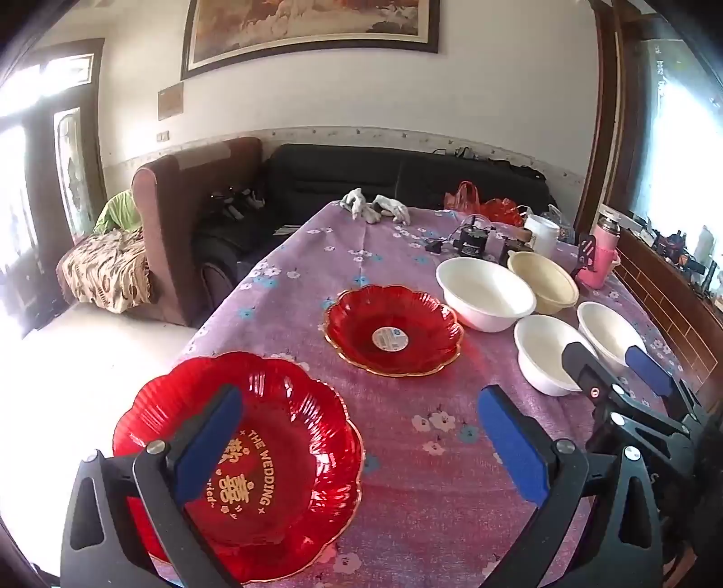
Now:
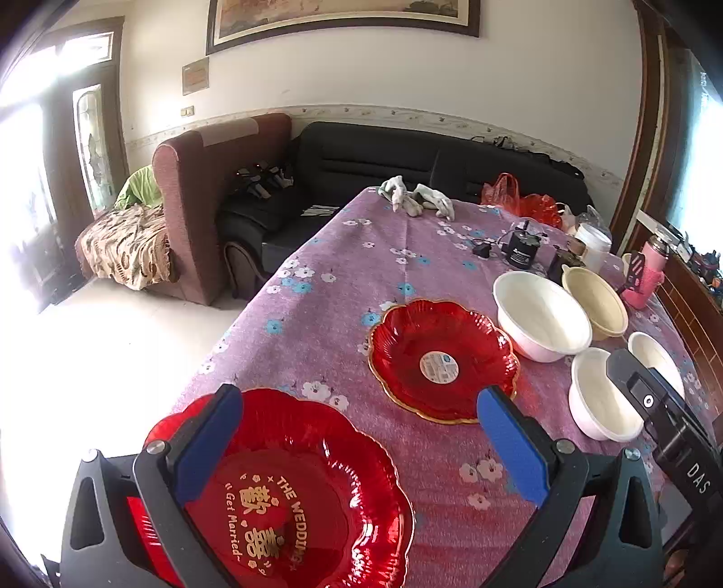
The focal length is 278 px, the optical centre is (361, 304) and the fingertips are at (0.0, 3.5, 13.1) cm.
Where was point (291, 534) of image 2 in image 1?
[260, 479]
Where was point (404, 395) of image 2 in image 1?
[357, 359]
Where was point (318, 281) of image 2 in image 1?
[284, 277]
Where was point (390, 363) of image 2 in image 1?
[344, 335]
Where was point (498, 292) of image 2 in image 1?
[441, 275]
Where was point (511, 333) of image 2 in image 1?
[456, 308]
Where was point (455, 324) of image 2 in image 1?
[404, 304]
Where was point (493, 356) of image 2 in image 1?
[439, 327]
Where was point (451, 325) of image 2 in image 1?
[399, 305]
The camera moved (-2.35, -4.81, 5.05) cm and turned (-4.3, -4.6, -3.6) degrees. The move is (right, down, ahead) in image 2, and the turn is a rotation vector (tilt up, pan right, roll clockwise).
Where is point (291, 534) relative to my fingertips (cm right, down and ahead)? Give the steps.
Match in image 1: (260, 479)
Lens distortion: too large to triangulate
Estimated depth: about 15.0 cm
Right of the camera: about -5.2 cm
Down from the camera: about 17.2 cm
Offset = (right, down, depth) - fingertips = (-5.2, 17.2, 15.0) - (0.0, 3.5, 13.1) = (-5.2, 13.7, 1.9) cm
Would closing now pinch that exact spot? no
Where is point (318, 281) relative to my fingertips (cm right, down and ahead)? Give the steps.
Match in image 1: (284, 277)
Lens distortion: small
Corrected for the turn = (284, 277) rotated by (4.3, 4.6, 3.6) degrees = (309, 252)
Parallax in y = 252 - 281 = -29 px
Pixels from centre = 252 - 304 = -52 px
Depth = (focal length * move down - pixels from centre * move ahead) / parallax = (278 * (-4.81) - (-52) * 5.05) / (-29) = (-1337.18 - (-262.6)) / (-29) = -1074.58 / (-29) = 37.1 cm
Right of the camera = (x - centre x) * depth / focal length = (318 - 361) * 37.1 / 278 = -5.7 cm
Down from the camera = (y - centre y) * depth / focal length = (281 - 304) * 37.1 / 278 = -3.1 cm
Offset = (right, down, depth) - fingertips = (-5.7, -3.1, 37.1) - (0.0, 3.5, 13.1) = (-5.7, -6.6, 24.0) cm
Would closing now pinch that exact spot? no
